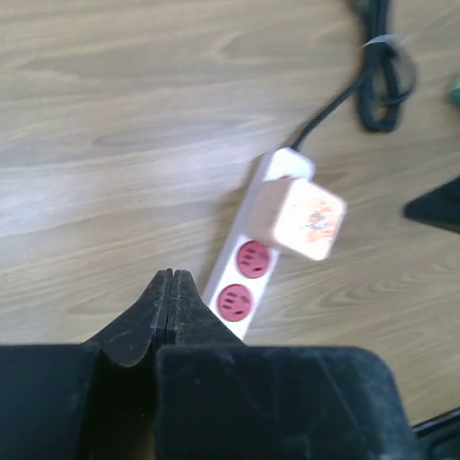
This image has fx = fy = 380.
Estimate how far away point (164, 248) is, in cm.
36.5
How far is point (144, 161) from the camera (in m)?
0.355
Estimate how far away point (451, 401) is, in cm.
47.6
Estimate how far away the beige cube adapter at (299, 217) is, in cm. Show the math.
Physical span ≈ 7.6 cm
Edges: (255, 201), (338, 232)
Apparent span = √((338 − 255)² + (232 − 201)²) = 89 px
Distance from the camera = focal length × physical span / apparent span = 380 × 7.6 / 89 = 32.4 cm
